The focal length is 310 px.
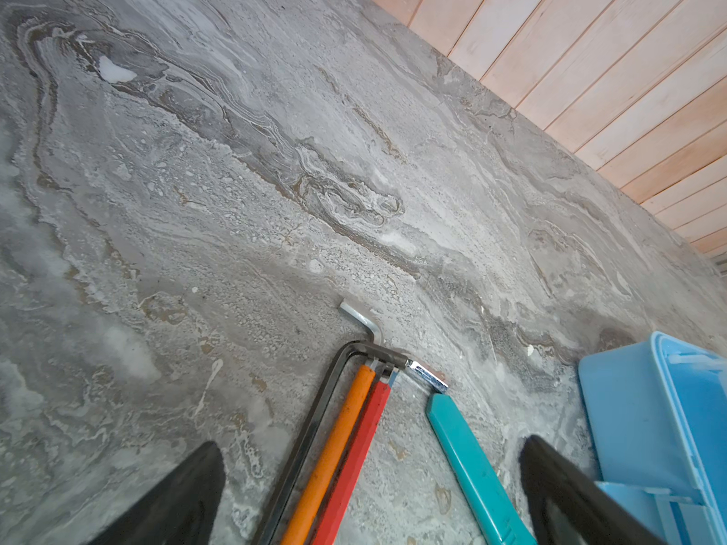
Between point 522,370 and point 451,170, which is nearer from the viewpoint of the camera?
point 522,370

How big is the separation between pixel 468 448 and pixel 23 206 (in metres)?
0.293

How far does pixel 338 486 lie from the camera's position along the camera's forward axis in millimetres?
167

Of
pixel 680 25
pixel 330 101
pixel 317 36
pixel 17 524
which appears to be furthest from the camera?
pixel 680 25

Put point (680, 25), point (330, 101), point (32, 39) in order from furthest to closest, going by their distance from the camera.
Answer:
point (680, 25), point (330, 101), point (32, 39)

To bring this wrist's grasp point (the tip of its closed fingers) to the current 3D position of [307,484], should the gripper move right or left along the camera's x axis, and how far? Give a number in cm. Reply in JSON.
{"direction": "left", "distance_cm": 3.3}

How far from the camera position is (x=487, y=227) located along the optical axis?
1.091 feet

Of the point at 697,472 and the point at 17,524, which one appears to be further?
the point at 697,472

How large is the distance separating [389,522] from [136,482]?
0.443ft

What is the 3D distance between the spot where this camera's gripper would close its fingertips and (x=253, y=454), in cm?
10.1

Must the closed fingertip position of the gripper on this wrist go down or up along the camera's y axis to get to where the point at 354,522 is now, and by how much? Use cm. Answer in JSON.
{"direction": "down", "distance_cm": 8.0}

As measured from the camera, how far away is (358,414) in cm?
18.6

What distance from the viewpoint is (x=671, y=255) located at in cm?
55.4

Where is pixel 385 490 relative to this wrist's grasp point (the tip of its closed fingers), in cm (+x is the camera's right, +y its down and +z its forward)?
(1.2, 7.2, 9.2)

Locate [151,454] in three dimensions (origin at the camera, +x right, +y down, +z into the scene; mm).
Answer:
(-101, 82, 147)

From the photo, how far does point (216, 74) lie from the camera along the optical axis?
0.253 meters

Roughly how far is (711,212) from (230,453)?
2.984ft

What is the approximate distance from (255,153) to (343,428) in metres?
0.195

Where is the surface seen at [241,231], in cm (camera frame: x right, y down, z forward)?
(-8.2, -2.5, 21.0)

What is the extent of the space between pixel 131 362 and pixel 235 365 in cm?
4.9

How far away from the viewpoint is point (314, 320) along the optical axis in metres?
0.208

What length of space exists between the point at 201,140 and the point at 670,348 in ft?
1.391

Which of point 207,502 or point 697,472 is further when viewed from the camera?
point 697,472

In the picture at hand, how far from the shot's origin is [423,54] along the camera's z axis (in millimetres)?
417

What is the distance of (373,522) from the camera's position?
175 mm

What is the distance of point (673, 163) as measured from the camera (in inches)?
21.27

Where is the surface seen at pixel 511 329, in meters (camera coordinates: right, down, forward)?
(0.142, 0.051, 0.288)
